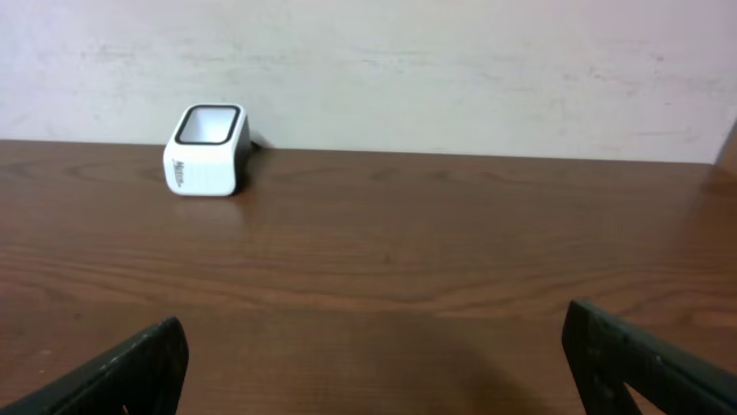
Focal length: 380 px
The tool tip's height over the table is 16.7 centimetres.
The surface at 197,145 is 6.8 centimetres above the table.
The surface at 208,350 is 0.0 centimetres above the table.
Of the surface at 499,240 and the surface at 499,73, the surface at 499,73 is higher.
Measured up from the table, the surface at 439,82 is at 11.8 centimetres.
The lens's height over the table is 24.6 centimetres.
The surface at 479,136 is 3.5 centimetres above the table.
